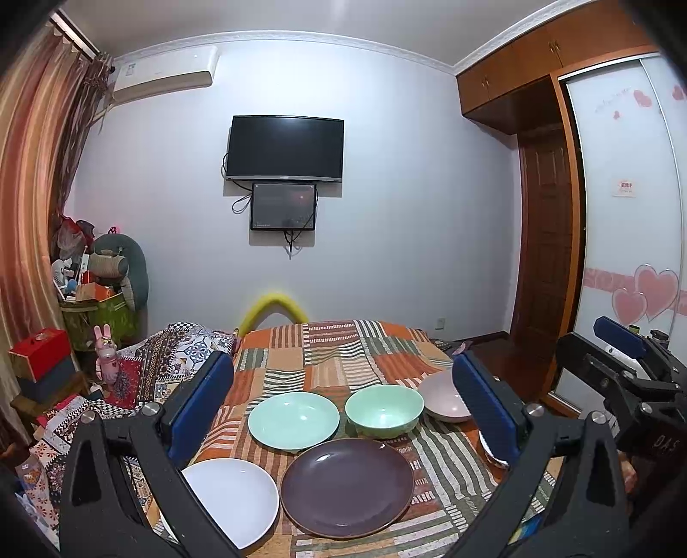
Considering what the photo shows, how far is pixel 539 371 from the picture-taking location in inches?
62.76

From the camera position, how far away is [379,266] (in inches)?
71.92

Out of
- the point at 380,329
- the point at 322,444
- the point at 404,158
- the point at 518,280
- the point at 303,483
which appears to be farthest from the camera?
the point at 518,280

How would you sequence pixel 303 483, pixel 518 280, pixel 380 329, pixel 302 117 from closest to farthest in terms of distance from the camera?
pixel 303 483
pixel 380 329
pixel 302 117
pixel 518 280

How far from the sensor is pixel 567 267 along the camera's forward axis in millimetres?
1542

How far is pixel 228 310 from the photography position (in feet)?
5.257

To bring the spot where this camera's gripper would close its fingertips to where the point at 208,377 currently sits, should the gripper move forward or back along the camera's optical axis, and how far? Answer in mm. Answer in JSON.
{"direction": "back", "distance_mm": 42}

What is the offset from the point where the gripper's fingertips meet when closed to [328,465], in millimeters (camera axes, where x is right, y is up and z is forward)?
(-26, -265, 212)

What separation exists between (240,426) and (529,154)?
9.142 feet

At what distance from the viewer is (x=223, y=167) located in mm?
1460

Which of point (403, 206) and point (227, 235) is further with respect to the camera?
point (403, 206)

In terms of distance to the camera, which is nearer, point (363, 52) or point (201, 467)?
point (201, 467)

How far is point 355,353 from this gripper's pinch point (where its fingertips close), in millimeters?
733

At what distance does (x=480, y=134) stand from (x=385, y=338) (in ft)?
6.849

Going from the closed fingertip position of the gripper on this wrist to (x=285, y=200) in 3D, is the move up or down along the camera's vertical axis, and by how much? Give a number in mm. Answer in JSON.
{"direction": "up", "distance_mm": 500}

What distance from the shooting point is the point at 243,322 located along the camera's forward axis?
1628 mm

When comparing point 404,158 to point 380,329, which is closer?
point 380,329

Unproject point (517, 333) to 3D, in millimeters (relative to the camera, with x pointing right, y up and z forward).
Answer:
(1667, -539, 2119)

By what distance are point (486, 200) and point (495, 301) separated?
0.947 m

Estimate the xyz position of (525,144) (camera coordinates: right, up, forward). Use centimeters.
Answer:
(172.1, 126.9, 183.9)

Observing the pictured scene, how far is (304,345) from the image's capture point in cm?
90.6

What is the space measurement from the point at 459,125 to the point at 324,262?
5.386ft

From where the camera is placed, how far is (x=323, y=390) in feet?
1.953

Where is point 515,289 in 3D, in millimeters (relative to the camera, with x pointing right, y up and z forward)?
(1650, -115, 2168)

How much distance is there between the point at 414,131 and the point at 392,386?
73.60 inches

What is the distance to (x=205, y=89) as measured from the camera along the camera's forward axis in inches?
51.72

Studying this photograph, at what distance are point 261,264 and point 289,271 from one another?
18.8 centimetres
